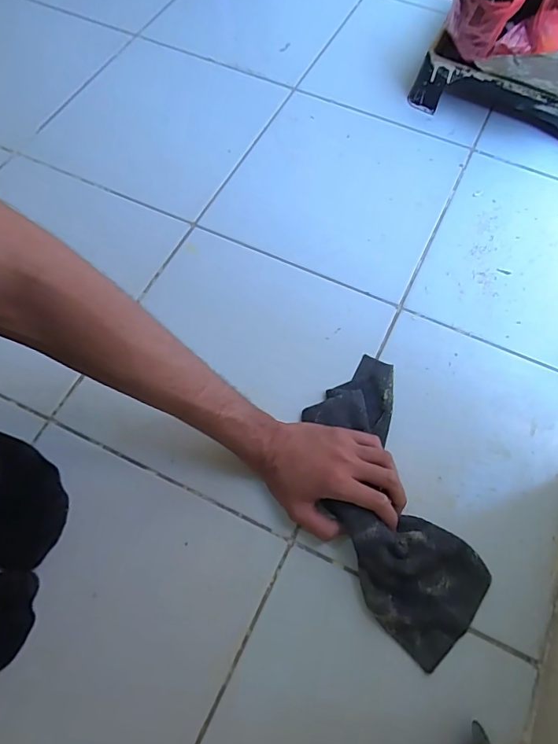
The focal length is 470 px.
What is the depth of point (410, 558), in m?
0.45
